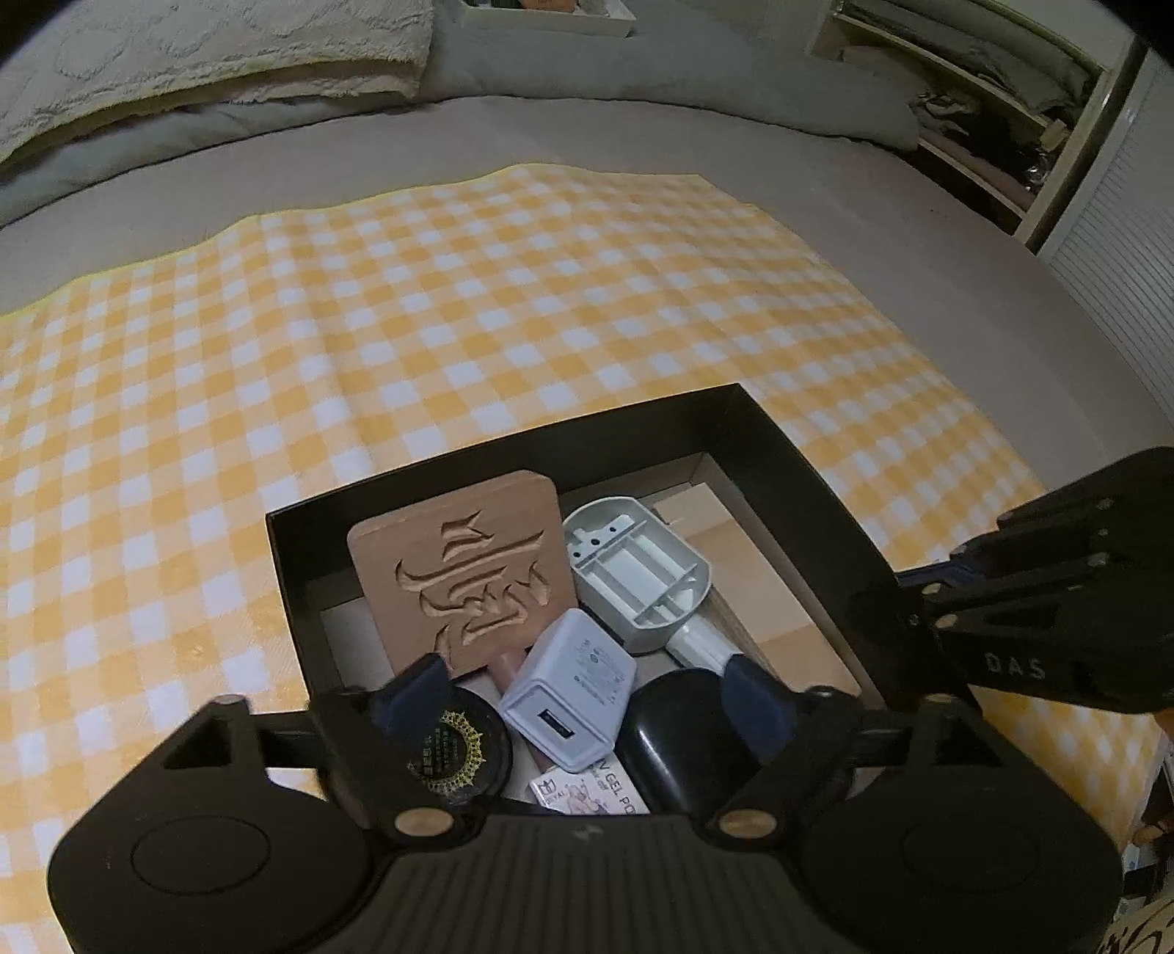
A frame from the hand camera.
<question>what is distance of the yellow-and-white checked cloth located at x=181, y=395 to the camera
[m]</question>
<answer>0.245</answer>
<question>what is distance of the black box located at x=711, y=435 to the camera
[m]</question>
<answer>0.246</answer>
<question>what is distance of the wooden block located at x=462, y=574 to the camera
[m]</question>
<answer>0.183</answer>
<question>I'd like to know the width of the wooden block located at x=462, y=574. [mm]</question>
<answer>72</answer>
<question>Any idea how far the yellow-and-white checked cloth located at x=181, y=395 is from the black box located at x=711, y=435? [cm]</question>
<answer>29.2</answer>
